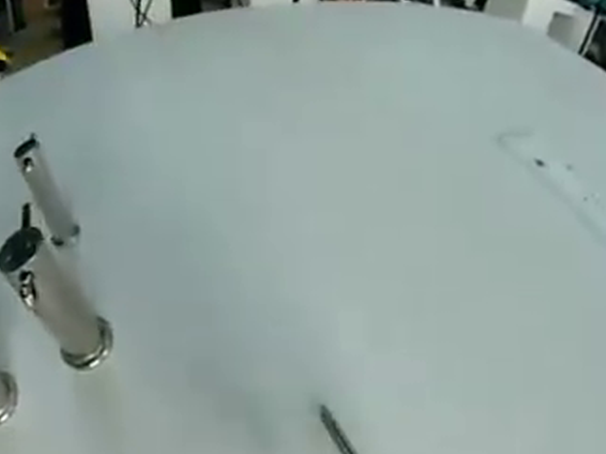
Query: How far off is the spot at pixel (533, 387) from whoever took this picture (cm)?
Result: Roughly 14.5 centimeters
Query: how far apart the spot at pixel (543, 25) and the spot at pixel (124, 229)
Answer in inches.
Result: Roughly 136.5 inches
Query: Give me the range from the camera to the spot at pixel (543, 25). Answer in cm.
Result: Roughly 248.2 centimeters
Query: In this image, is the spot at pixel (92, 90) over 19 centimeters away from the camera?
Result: Yes
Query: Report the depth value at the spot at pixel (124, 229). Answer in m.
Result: Roughly 0.202 meters
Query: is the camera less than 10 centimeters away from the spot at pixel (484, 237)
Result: No
